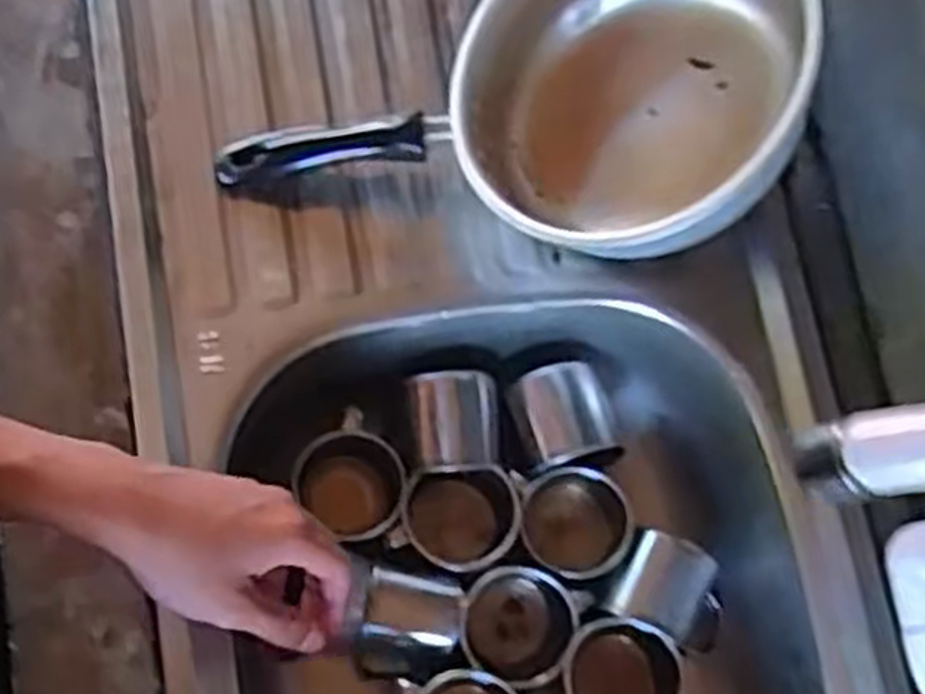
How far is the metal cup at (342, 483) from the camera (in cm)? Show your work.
Endpoints: (314, 439), (394, 526)
Physical span ~ 7.8 cm
Span in the image = sqrt((394 - 314)**2 + (526 - 439)**2) = 118 px
Focal length ~ 1080 px
Distance = focal length * physical span / span in the image = 1080 * 7.8 / 118 = 71.4 cm
